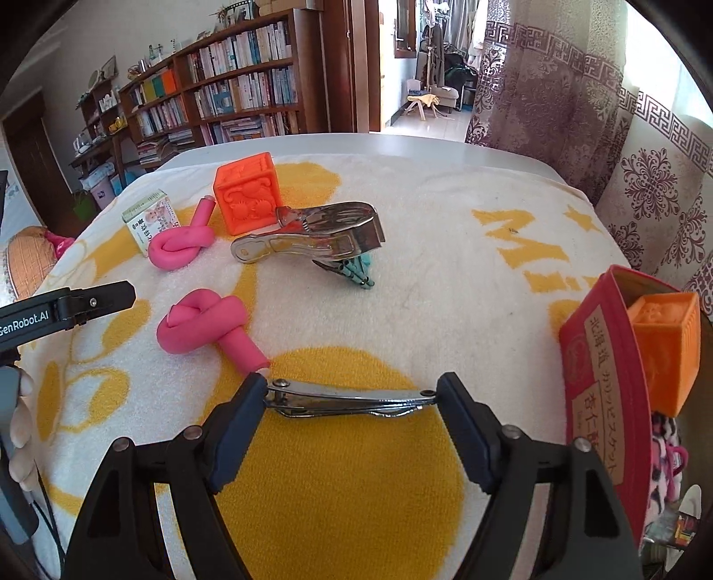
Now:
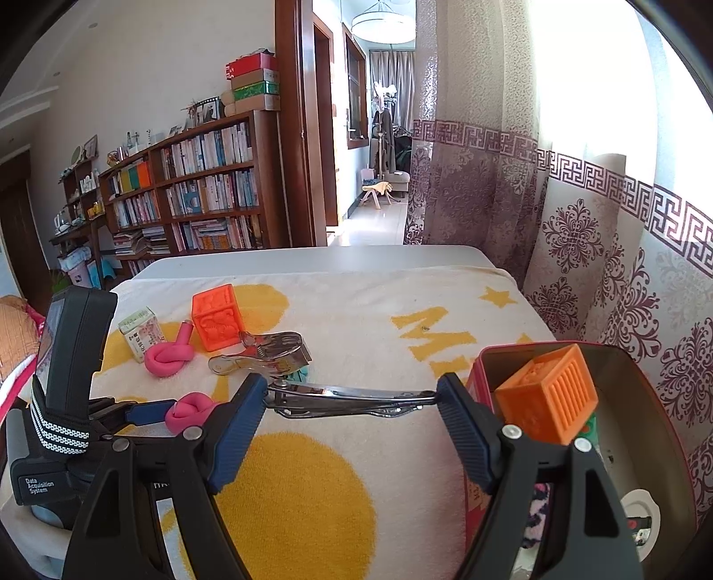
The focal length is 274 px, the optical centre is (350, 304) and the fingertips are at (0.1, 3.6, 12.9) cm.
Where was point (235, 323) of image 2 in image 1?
[272, 197]
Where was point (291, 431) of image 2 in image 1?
[346, 345]
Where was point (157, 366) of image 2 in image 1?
[165, 257]
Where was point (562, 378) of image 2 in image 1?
[688, 327]
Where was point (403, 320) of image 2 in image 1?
[486, 216]
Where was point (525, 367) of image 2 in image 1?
[637, 304]
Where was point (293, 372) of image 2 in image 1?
[353, 258]
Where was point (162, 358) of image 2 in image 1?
[171, 246]
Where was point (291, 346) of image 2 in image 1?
[355, 220]
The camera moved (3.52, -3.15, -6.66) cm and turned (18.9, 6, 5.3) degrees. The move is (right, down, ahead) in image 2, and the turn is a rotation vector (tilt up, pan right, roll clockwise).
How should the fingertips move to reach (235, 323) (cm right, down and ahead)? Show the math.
Match in image 1: (272, 197)
Lens distortion: too large to triangulate
Depth by eye ≈ 28.6 cm
Right of the camera ≈ -12.8 cm
Down from the camera ≈ 2.1 cm
From the fingertips = (right, down, depth) - fingertips = (-12.8, 2.1, 28.6) - (0.1, 3.6, 12.9) = (-12.9, -1.5, 15.7) cm
Would the fingertips close on that exact spot? no
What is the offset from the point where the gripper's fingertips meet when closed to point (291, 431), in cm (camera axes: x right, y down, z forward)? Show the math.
Match in image 1: (346, 345)
Lens distortion: too large to triangulate
Depth by eye ≈ 19.8 cm
Right of the camera ≈ -4.7 cm
Down from the camera ≈ 10.1 cm
From the fingertips = (right, down, depth) - fingertips = (-4.7, 10.1, 19.8) - (0.1, 3.6, 12.9) = (-4.8, 6.5, 6.9) cm
Would the fingertips close on that exact spot? no
